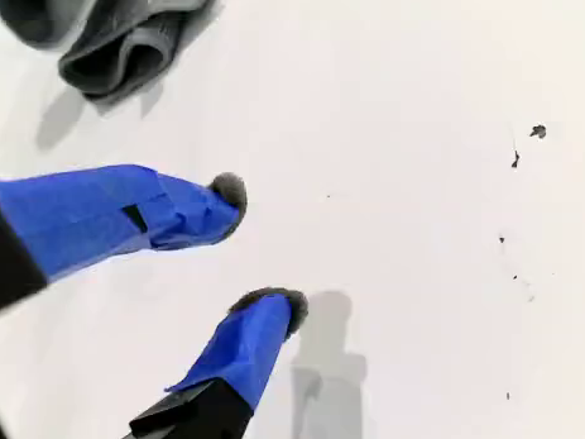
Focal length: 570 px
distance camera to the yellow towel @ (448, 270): Not found.
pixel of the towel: (132, 8)
